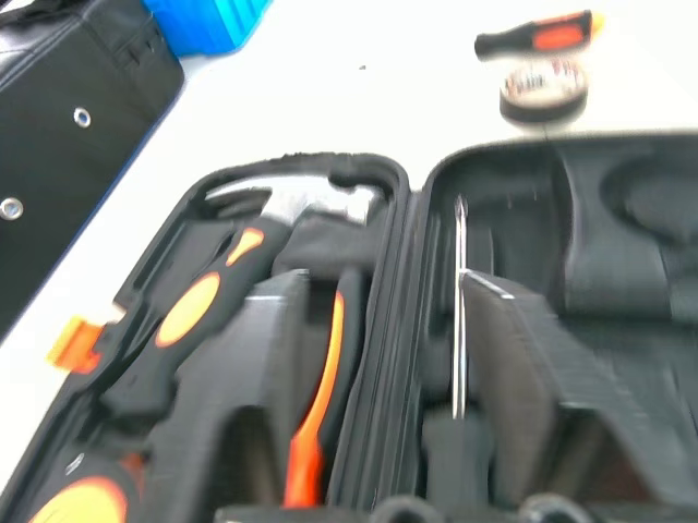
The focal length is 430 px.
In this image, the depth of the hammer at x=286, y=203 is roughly 0.238 meters.
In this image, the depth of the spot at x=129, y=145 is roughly 0.367 meters.
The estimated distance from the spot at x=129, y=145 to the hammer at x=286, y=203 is 0.212 meters.
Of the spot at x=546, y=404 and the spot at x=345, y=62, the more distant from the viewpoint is the spot at x=345, y=62.
